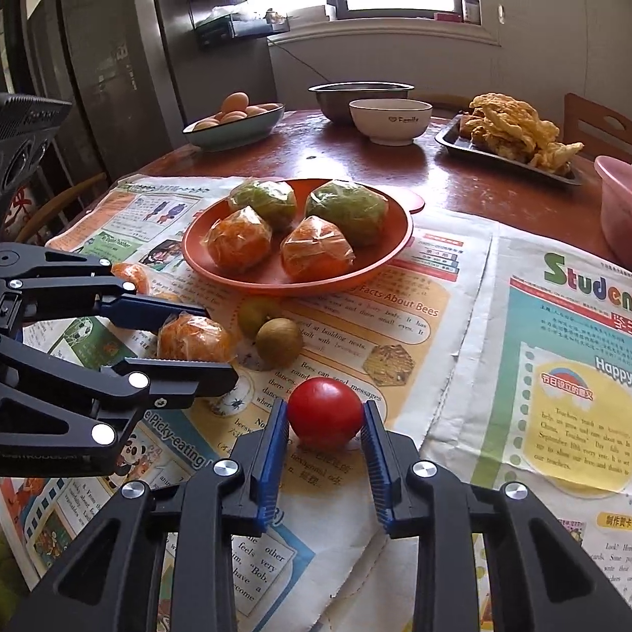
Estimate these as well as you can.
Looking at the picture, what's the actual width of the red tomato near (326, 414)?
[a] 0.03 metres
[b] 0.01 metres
[a]

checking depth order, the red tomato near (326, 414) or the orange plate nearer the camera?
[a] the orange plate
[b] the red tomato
[b]

